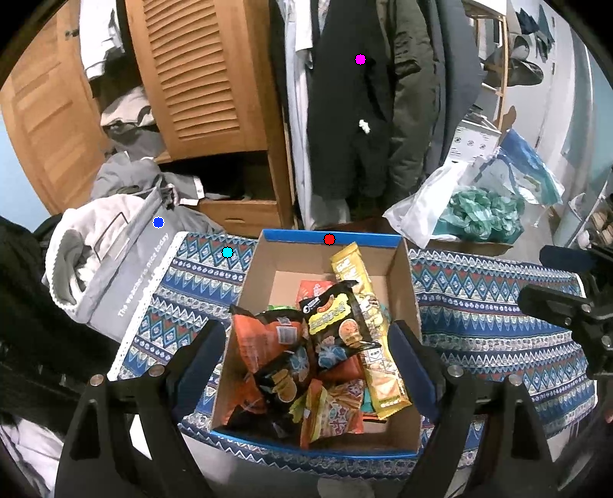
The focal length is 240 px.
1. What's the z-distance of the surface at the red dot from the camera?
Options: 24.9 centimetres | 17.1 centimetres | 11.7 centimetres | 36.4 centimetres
36.4 centimetres
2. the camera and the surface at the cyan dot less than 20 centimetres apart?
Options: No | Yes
No
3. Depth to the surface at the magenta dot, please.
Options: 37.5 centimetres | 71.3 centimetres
37.5 centimetres
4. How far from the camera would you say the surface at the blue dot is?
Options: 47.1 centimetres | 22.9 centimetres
47.1 centimetres
